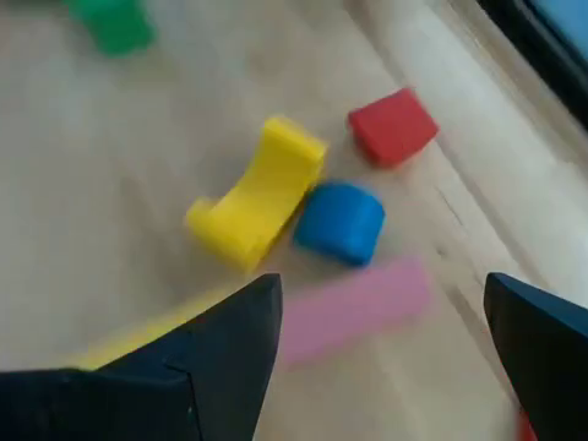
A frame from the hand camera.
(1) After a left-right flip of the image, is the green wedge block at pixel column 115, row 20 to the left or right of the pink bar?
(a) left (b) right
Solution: (b)
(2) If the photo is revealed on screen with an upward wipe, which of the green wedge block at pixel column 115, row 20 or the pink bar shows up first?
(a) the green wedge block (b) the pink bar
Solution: (b)
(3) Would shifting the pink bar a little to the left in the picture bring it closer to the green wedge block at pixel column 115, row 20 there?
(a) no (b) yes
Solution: (b)
